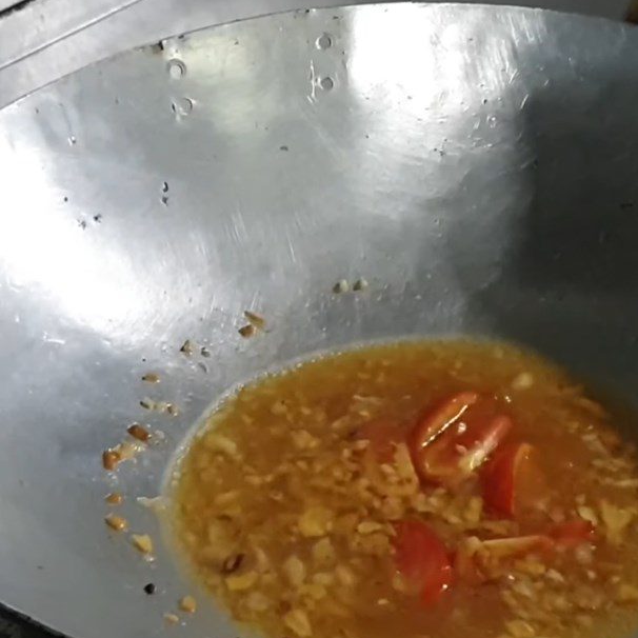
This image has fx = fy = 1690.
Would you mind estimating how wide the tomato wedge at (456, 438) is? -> 31 millimetres
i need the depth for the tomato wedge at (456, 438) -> 695 millimetres
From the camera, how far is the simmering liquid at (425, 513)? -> 659 millimetres
